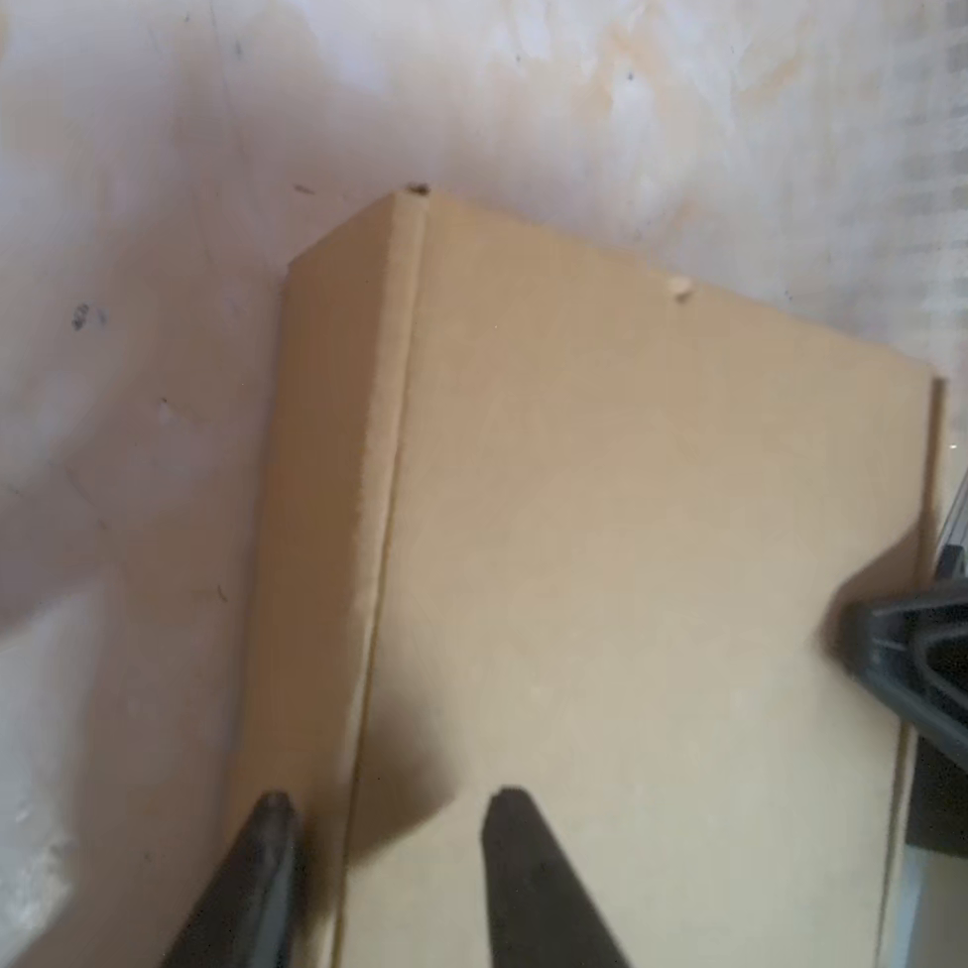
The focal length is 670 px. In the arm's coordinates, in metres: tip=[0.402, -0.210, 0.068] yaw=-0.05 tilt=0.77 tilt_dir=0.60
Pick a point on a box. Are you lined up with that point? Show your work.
Box: pixel (595, 476)
Spot straight below the gripper: (372, 825)
Offset right in the picture ≈ 0.043 m
Offset up in the picture ≈ 0.046 m
Picture right, in the arm's axes = (cos(yaw), sin(yaw)) = (cos(-0.05), sin(-0.05)) = (0.999, -0.050)
Picture up, in the arm's axes = (-sin(yaw), cos(yaw)) = (0.050, 0.999)
Move = offset right × picture right + offset up × picture up = 0.043 × (0.999, -0.050) + 0.046 × (0.050, 0.999) = (0.045, 0.044) m
Goal = tip + move = (0.402, -0.210) + (0.045, 0.044) = (0.447, -0.166) m
Distance to move = √(0.045² + 0.044²) = 0.063 m
Lined up (within 0.02 m)? 0.063 ≥ 0.02, so no
